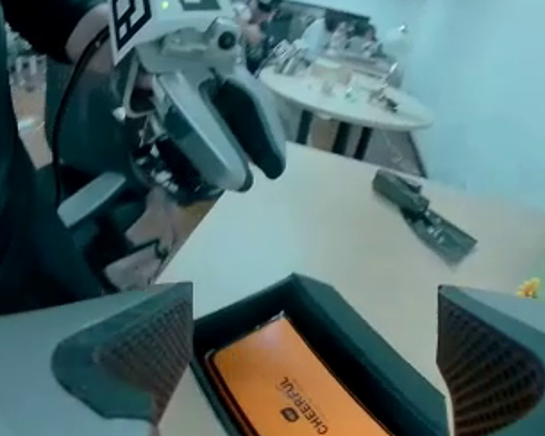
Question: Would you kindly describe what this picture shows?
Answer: A gripper's view of a pale tabletop with an open dark box holding a flat printed item, a dark object further back, another gripper at the upper left, and a cluttered round table in the background.

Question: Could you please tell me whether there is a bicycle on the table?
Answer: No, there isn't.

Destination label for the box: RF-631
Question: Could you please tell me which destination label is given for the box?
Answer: RF-631

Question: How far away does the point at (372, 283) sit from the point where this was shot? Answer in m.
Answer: 0.392

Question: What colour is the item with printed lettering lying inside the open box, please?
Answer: It is orange.

